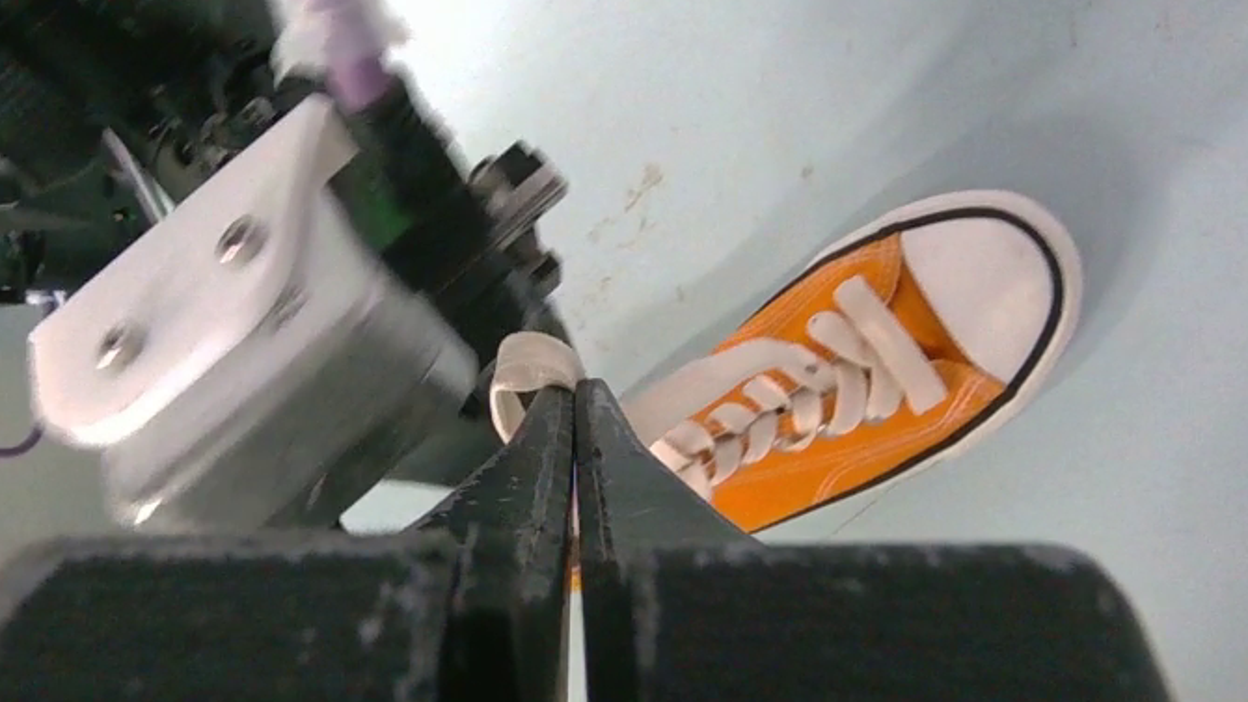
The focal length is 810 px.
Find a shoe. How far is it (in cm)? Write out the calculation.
Position in the image: (896, 352)
Endpoints: (806, 270), (942, 457)
Size in pixels = √((942 − 806)² + (457 − 270)²) = 231 px
Actual size ≈ 8.4 cm
Distance = focal length × actual size ÷ size in pixels = 810 × 8.4 ÷ 231 = 29.5 cm
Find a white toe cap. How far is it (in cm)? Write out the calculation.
Position in the image: (984, 269)
Endpoints: (944, 222), (1037, 346)
Size in pixels = √((1037 − 944)² + (346 − 222)²) = 155 px
Actual size ≈ 5.2 cm
Distance = focal length × actual size ÷ size in pixels = 810 × 5.2 ÷ 155 = 27.2 cm
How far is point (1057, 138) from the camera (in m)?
0.30
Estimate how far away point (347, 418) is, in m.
0.10
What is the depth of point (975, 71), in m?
0.31
